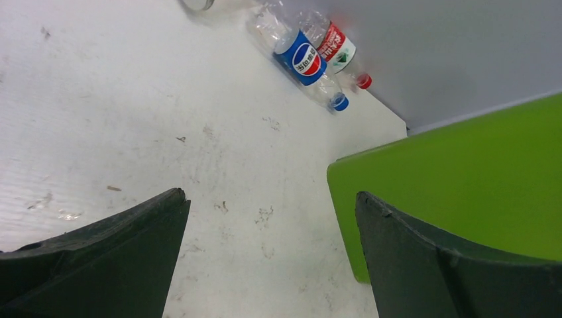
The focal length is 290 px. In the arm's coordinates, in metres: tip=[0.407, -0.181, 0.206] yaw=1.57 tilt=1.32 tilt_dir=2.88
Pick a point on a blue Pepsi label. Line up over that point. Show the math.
Blue Pepsi label: pixel (301, 57)
Going straight down, the gripper lands at: (134, 223)
Error right in the picture ~ 0.190 m
Error up in the picture ~ 0.272 m
Picture right, in the arm's axes = (cos(yaw), sin(yaw)) = (cos(1.57), sin(1.57)) = (0.001, 1.000)
Picture up, in the arm's axes = (-sin(yaw), cos(yaw)) = (-1.000, 0.001)
Move = error right * picture right + error up * picture up = 0.190 * (0.001, 1.000) + 0.272 * (-1.000, 0.001) = (-0.272, 0.190) m
New position = tip + move = (0.407, -0.181) + (-0.272, 0.190) = (0.135, 0.009) m
Distance to move = sqrt((-0.272)**2 + 0.190**2) = 0.332 m
Lined up already (within 0.02 m)? 0.332 >= 0.02, so no
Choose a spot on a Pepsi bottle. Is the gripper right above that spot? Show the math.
Pepsi bottle: pixel (280, 36)
Going straight down, the gripper lands at: (134, 223)
Error right in the picture ~ 0.154 m
Error up in the picture ~ 0.299 m
Picture right, in the arm's axes = (cos(yaw), sin(yaw)) = (cos(1.57), sin(1.57)) = (0.001, 1.000)
Picture up, in the arm's axes = (-sin(yaw), cos(yaw)) = (-1.000, 0.001)
Move = error right * picture right + error up * picture up = 0.154 * (0.001, 1.000) + 0.299 * (-1.000, 0.001) = (-0.299, 0.154) m
New position = tip + move = (0.407, -0.181) + (-0.299, 0.154) = (0.108, -0.027) m
Distance to move = sqrt((-0.299)**2 + 0.154**2) = 0.336 m
Lined up (within 0.02 m)? 0.336 >= 0.02, so no
